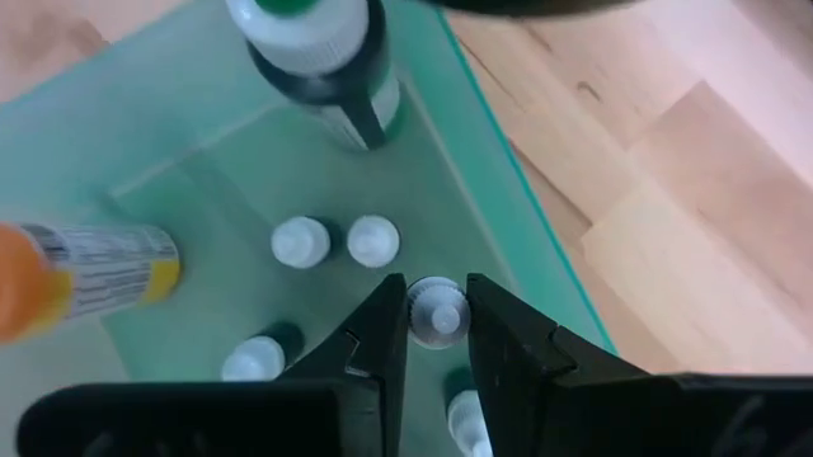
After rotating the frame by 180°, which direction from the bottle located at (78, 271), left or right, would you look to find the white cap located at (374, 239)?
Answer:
Left.
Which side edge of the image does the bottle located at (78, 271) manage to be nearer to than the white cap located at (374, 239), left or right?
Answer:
Left.
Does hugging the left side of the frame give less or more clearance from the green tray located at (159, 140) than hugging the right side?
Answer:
Less.
